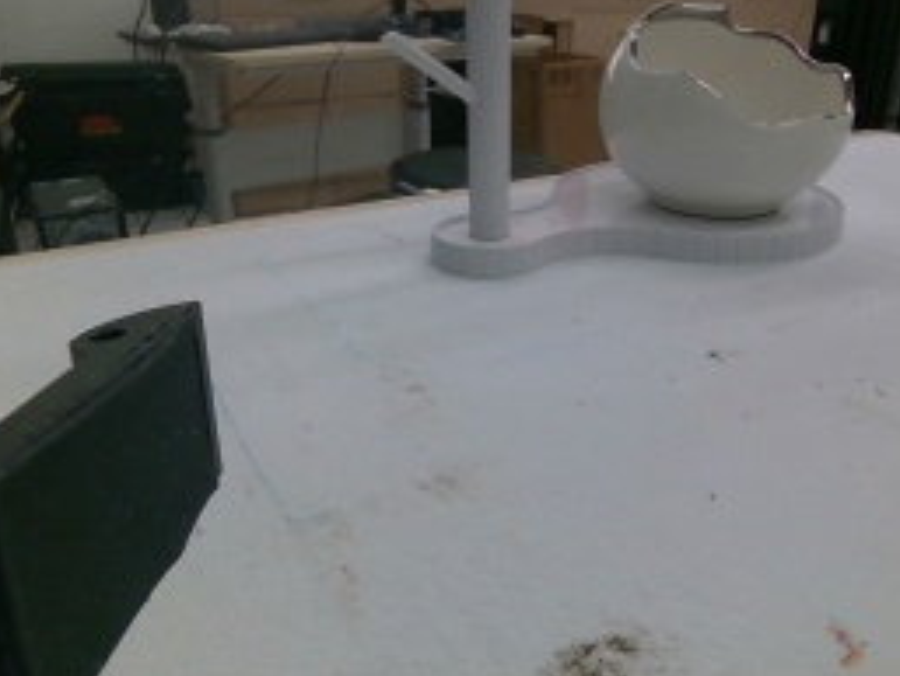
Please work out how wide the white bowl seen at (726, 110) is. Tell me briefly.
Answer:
0.123 metres
